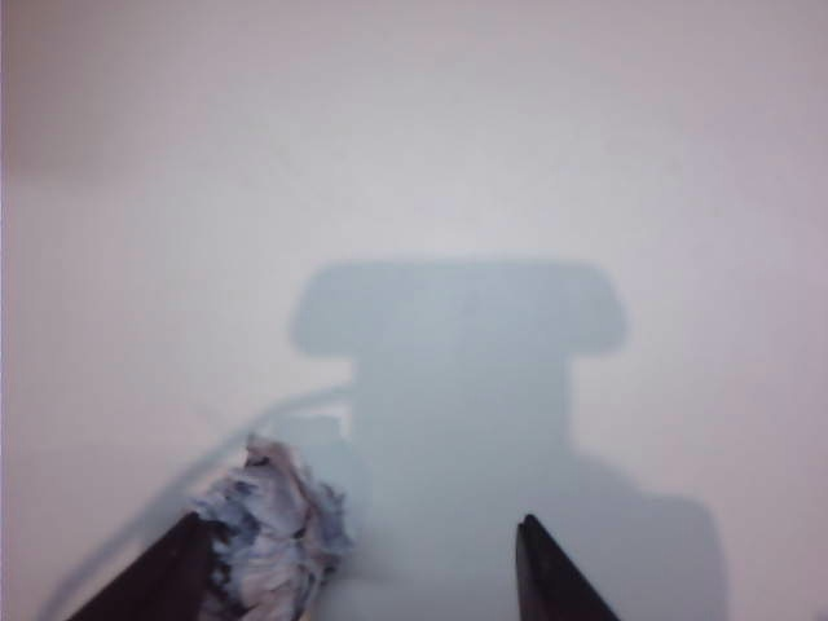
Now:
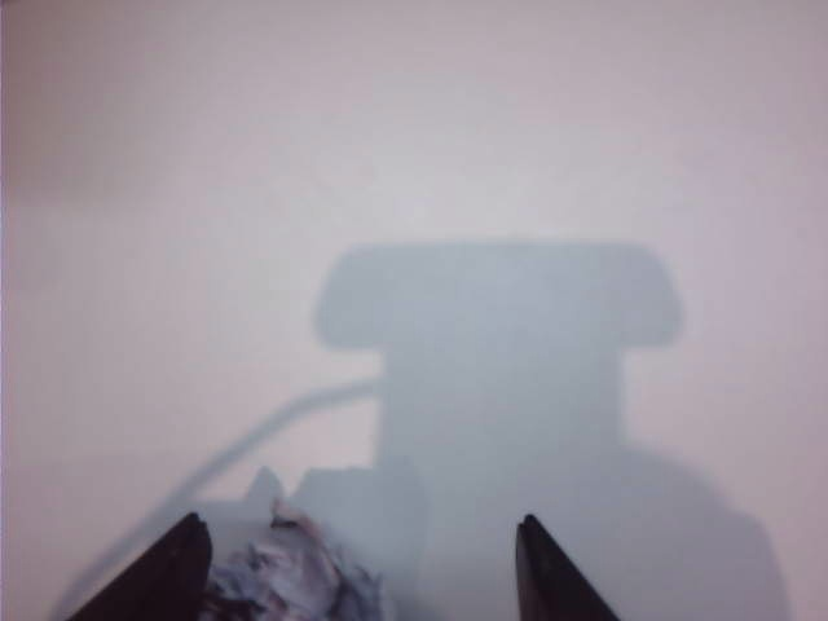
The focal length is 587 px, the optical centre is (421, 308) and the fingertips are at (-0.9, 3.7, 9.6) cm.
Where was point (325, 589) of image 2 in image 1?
[293, 513]
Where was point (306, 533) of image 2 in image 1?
[277, 469]
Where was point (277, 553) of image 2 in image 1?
[250, 481]
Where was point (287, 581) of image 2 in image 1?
[259, 504]
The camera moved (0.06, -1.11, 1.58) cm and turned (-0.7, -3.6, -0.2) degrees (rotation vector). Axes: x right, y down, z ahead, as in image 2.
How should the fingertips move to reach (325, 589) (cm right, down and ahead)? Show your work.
In image 1: (293, 513)
Lens distortion: small
Corrected for the turn = (293, 513) rotated by (0.7, 3.6, 0.2) degrees = (331, 502)
Parallax in y = 502 - 589 = -87 px
Pixels from centre = 502 - 308 = 194 px
Depth = (focal length × move down - pixels from centre × move ahead) / parallax = (587 × (-1.11) - 194 × 1.58) / (-87) = (-651.57 - 306.52) / (-87) = -958.09 / (-87) = 11.0 cm
Right of the camera = (x - centre x) × depth / focal length = (325 - 421) × 11.0 / 587 = -1.8 cm
Down from the camera = (y - centre y) × depth / focal length = (589 - 308) × 11.0 / 587 = 5.3 cm
Offset = (right, down, depth) - fingertips = (-1.8, 5.3, 11.0) - (-0.9, 3.7, 9.6) = (-0.9, 1.6, 1.4) cm
Is that point where the fingertips would close? no
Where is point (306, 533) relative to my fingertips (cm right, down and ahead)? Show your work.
In image 1: (277, 469)
Lens distortion: small
Corrected for the turn = (277, 469) rotated by (0.7, 3.6, 0.2) degrees = (315, 459)
Parallax in y = 459 - 533 = -74 px
Pixels from centre = 459 - 308 = 151 px
Depth = (focal length × move down - pixels from centre × move ahead) / parallax = (587 × (-1.11) - 151 × 1.58) / (-74) = (-651.57 - 238.58) / (-74) = -890.15 / (-74) = 12.0 cm
Right of the camera = (x - centre x) × depth / focal length = (306 - 421) × 12.0 / 587 = -2.4 cm
Down from the camera = (y - centre y) × depth / focal length = (533 - 308) × 12.0 / 587 = 4.6 cm
Offset = (right, down, depth) - fingertips = (-2.4, 4.6, 12.0) - (-0.9, 3.7, 9.6) = (-1.5, 0.9, 2.4) cm
Is that point where the fingertips would close? no
